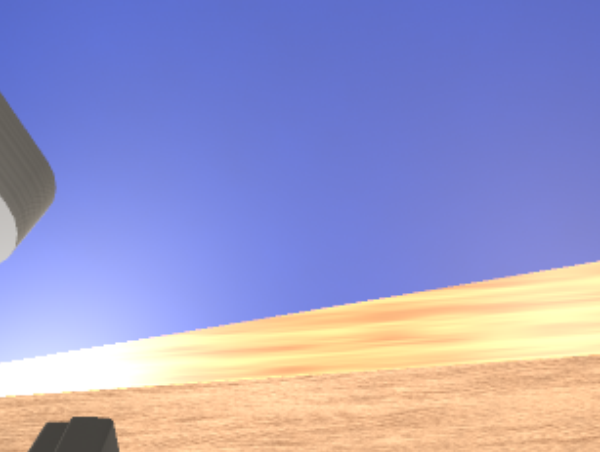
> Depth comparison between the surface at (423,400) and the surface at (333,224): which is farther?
surface at (423,400)
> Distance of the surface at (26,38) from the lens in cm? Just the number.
23.1
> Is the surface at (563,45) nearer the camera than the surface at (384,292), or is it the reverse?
surface at (563,45)
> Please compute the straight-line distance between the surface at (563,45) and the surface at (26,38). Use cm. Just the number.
15.7
